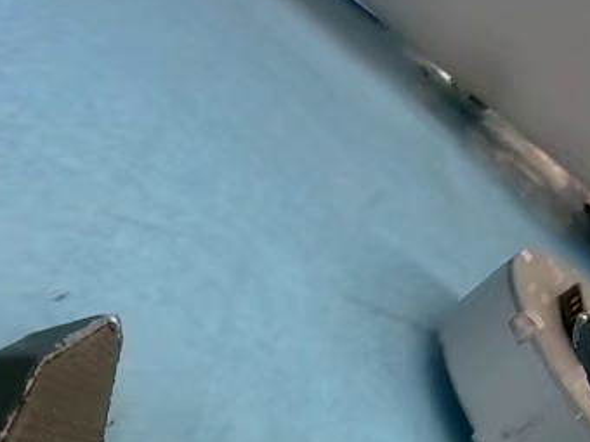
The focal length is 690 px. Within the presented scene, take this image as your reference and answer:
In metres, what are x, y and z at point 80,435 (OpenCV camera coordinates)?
(-0.028, 0.028, 0.086)

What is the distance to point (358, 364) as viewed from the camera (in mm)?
197

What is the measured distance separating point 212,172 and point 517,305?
0.333 feet

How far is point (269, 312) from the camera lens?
187mm

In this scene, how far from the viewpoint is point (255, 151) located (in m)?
0.25

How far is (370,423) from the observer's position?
0.18 m

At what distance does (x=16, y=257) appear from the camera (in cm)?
14.1

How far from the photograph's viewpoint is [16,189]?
0.16 metres

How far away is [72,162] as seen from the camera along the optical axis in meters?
0.18

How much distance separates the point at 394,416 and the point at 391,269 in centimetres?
7.5

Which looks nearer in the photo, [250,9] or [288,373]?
[288,373]

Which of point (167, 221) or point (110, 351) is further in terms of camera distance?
point (167, 221)

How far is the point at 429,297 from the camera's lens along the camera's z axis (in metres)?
0.26

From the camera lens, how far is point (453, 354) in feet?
0.65

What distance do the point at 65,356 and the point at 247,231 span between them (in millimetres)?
129

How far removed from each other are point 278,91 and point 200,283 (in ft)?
0.51

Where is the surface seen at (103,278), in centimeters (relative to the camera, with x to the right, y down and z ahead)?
(-4.3, 1.3, 15.3)

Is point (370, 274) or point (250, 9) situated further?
point (250, 9)

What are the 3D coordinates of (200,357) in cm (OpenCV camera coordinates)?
(-2.2, 3.2, 15.5)

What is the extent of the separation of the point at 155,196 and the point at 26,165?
3.7cm

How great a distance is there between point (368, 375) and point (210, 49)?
0.16 meters

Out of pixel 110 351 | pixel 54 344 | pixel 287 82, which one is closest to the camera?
pixel 54 344

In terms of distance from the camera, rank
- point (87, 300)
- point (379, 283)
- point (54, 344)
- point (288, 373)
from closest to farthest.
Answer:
point (54, 344), point (87, 300), point (288, 373), point (379, 283)
